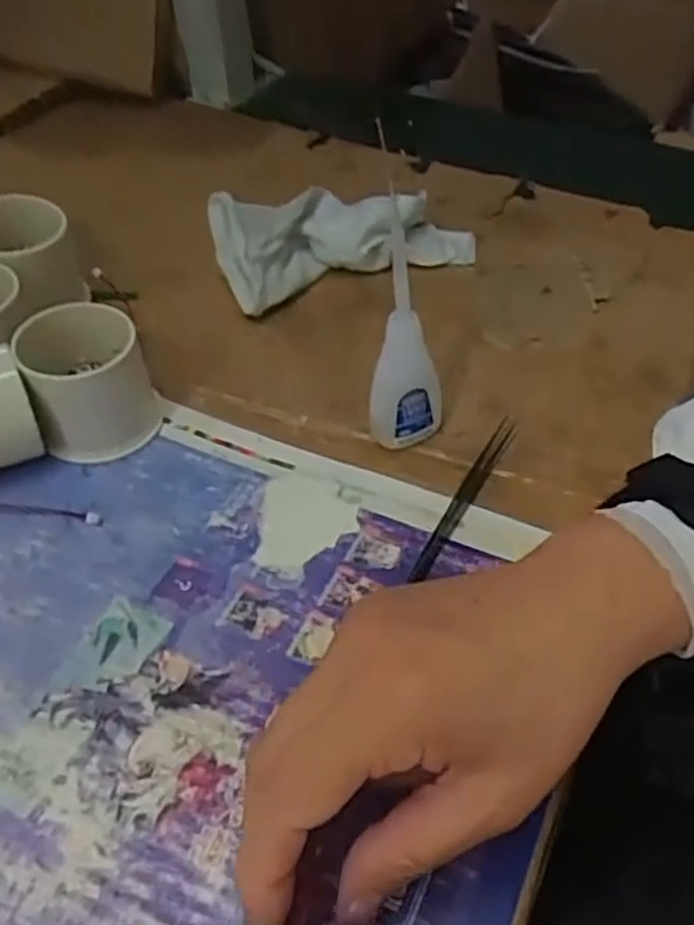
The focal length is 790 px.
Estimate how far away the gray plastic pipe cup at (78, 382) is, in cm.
35.6
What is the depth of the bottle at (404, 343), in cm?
33.6
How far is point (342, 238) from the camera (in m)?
0.451
